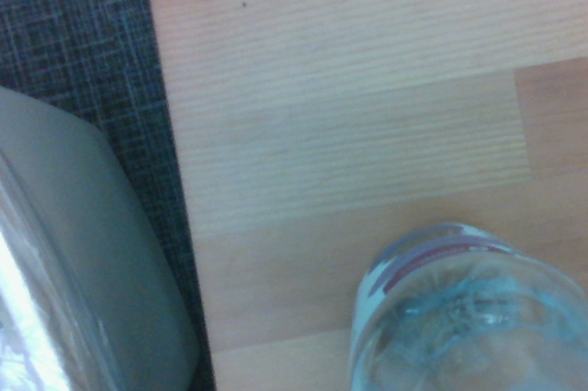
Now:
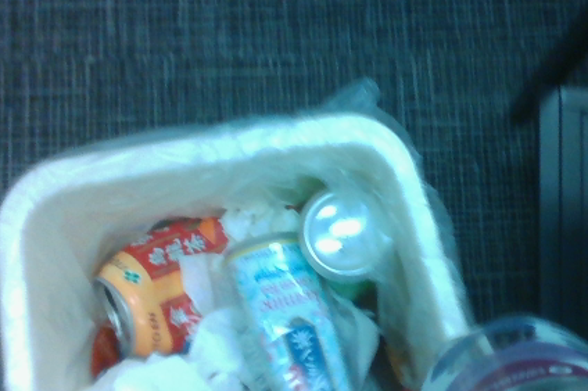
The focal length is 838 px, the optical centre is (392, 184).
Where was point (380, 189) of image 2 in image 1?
out of view
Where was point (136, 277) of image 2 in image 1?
out of view
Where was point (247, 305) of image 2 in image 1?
out of view
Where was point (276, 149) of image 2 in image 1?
out of view
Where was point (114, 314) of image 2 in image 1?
out of view
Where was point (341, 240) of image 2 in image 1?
out of view
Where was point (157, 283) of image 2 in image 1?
out of view
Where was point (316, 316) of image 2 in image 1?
out of view
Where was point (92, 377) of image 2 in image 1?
out of view
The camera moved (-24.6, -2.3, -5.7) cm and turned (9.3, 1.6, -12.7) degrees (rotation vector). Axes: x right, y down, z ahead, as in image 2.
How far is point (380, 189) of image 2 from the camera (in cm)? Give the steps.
Same point in image 1: out of view, so can't triangulate
Estimated depth ≈ 49.3 cm
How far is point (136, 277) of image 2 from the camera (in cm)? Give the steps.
Same point in image 1: out of view, so can't triangulate
Estimated depth ≈ 56.3 cm
